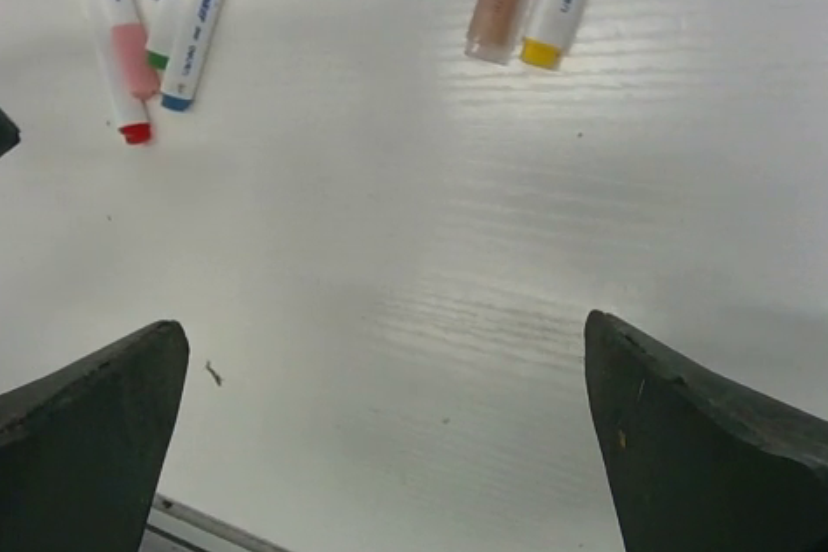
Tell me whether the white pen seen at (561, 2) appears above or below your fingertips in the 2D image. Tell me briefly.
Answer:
The white pen seen at (561, 2) appears above the fingertips in the 2D image.
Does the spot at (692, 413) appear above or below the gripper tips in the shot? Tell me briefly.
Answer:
In the shot, the spot at (692, 413) is below the gripper tips.
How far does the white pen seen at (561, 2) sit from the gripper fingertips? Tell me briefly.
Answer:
Measured from the fingertips, the white pen seen at (561, 2) is 4.5in away.
